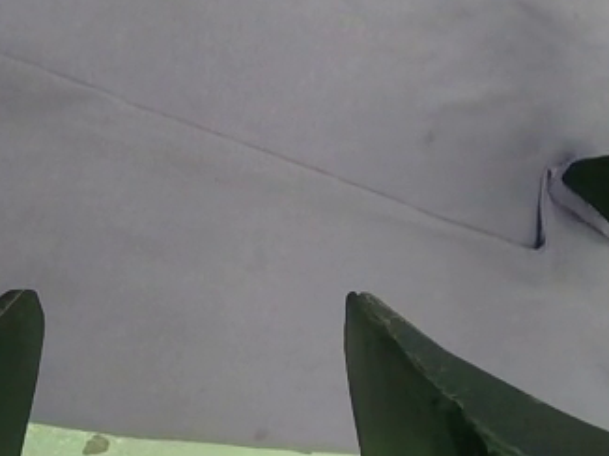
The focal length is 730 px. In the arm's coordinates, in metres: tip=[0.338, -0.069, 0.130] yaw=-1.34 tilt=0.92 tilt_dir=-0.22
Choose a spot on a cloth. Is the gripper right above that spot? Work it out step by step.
Cloth: pixel (195, 36)
Spot straight below the gripper: (30, 241)
Gap right in the image ≈ 0.064 m
Gap up in the image ≈ 0.075 m
Image right, in the arm's axes = (cos(yaw), sin(yaw)) = (cos(-1.34), sin(-1.34)) = (0.229, -0.973)
Image up, in the arm's axes = (-sin(yaw), cos(yaw)) = (0.973, 0.229)
Move = gap right · image right + gap up · image up = 0.064 · (0.229, -0.973) + 0.075 · (0.973, 0.229) = (0.088, -0.045) m
New position = tip + move = (0.338, -0.069) + (0.088, -0.045) = (0.426, -0.114) m
Distance to move = √(0.088² + (-0.045)²) = 0.099 m
Lined up (within 0.02 m)? 0.099 ≥ 0.02, so no
